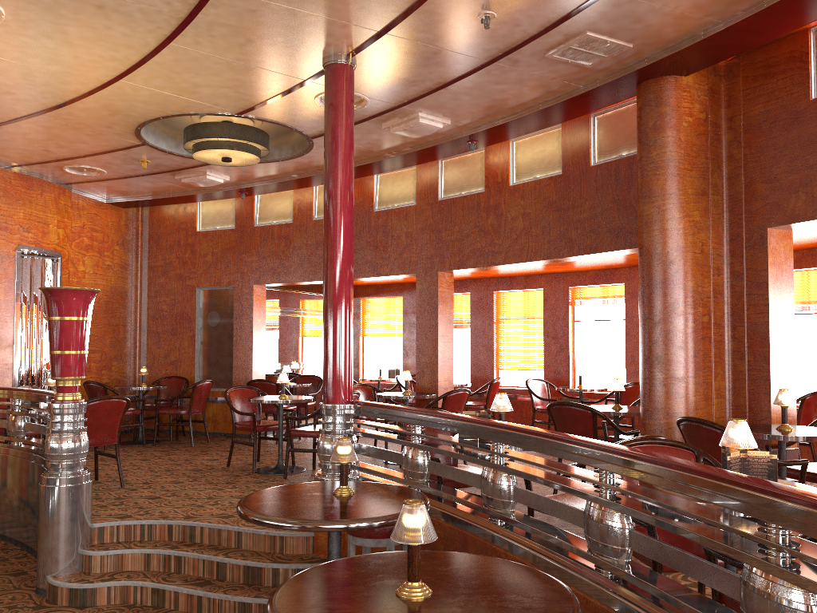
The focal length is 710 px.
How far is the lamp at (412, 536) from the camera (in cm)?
194.6
